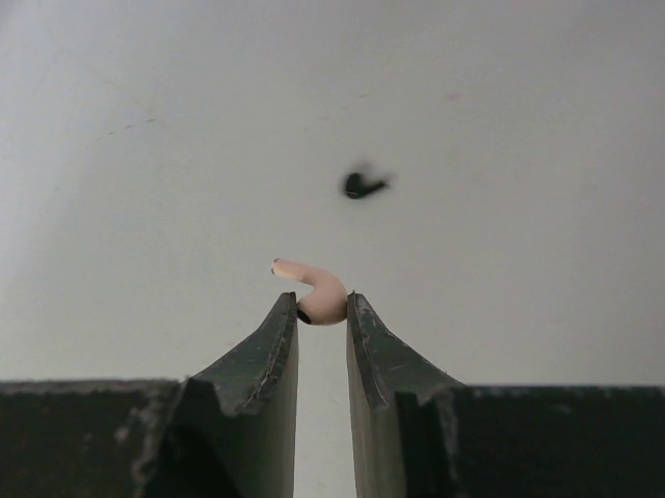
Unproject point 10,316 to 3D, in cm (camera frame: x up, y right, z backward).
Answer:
(-5.6, -26.5, -36.1)

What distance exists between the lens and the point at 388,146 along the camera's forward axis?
0.301 meters

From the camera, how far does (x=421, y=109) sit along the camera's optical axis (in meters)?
0.296

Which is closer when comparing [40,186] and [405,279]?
[405,279]

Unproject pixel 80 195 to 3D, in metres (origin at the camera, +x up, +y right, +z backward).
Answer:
(0.041, -0.195, -0.340)

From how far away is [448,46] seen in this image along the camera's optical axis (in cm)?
28.9

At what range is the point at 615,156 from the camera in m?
0.281

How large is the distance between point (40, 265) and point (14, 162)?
8.4cm

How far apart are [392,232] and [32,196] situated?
28.2 cm

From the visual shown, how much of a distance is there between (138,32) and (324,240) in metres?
0.203

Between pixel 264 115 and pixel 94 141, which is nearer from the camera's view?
pixel 264 115

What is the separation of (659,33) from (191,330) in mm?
366

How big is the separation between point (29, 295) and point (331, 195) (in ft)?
0.855

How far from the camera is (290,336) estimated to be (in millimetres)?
105

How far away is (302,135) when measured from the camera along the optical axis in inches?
12.17

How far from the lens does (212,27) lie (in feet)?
1.022

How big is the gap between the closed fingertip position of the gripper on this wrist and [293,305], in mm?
23

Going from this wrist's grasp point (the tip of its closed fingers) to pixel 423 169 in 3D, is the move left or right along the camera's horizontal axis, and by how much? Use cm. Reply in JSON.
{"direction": "right", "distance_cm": 6.3}

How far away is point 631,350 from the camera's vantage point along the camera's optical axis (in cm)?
29.0

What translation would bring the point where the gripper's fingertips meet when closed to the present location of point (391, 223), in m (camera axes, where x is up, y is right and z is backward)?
(0.035, 0.043, -0.156)

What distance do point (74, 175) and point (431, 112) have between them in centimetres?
27.0

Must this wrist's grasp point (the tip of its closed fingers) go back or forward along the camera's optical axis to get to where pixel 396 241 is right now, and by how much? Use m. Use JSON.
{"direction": "forward", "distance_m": 0.157}

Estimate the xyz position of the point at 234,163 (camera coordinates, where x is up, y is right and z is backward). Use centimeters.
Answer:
(6.1, -7.0, -31.9)

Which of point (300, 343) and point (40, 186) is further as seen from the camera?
point (40, 186)

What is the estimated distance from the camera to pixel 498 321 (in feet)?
0.988
